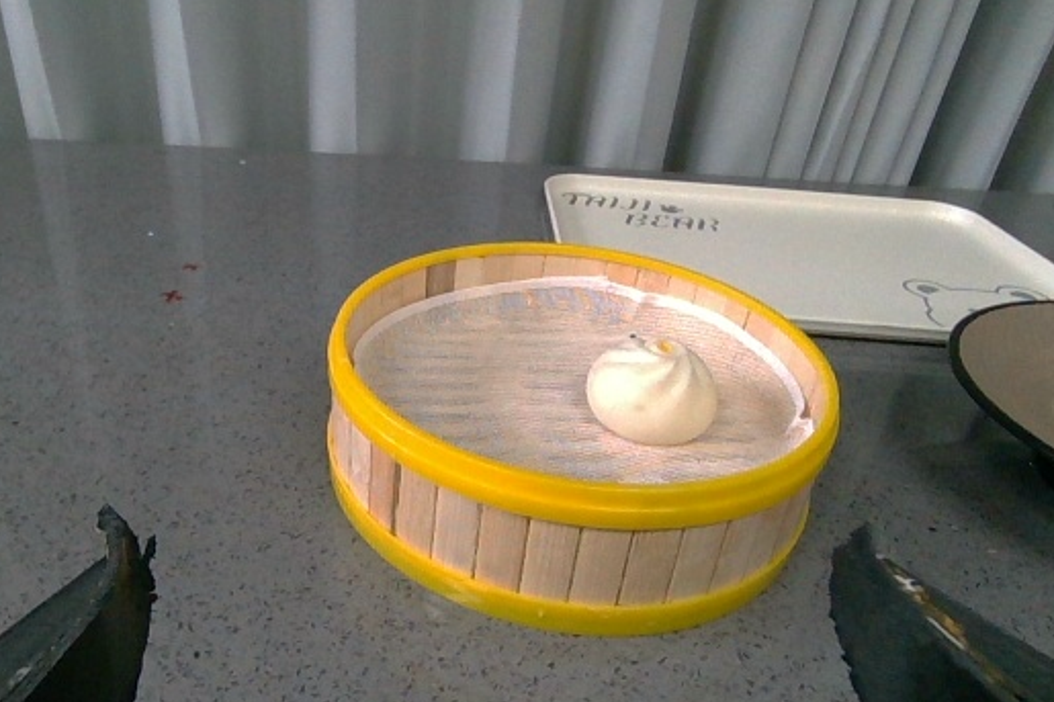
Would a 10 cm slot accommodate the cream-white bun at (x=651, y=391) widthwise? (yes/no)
Yes.
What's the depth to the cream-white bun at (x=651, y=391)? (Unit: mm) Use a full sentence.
The range from the camera to the cream-white bun at (x=651, y=391) is 347 mm.
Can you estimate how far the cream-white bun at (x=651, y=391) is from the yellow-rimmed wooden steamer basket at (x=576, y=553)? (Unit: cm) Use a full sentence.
The distance separating the yellow-rimmed wooden steamer basket at (x=576, y=553) and the cream-white bun at (x=651, y=391) is roughly 9.9 cm.
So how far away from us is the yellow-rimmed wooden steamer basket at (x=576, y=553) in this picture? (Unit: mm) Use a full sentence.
The camera is separated from the yellow-rimmed wooden steamer basket at (x=576, y=553) by 279 mm.
